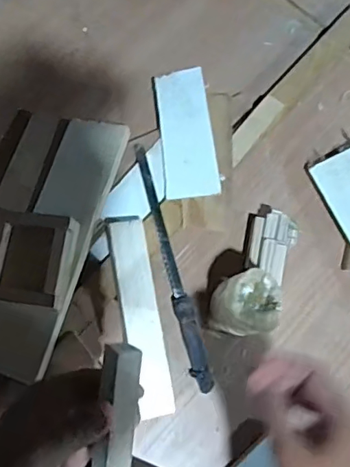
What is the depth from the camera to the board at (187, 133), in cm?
64.3
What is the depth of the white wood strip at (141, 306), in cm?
58.7
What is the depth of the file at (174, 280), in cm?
61.9
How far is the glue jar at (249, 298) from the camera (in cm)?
55.9
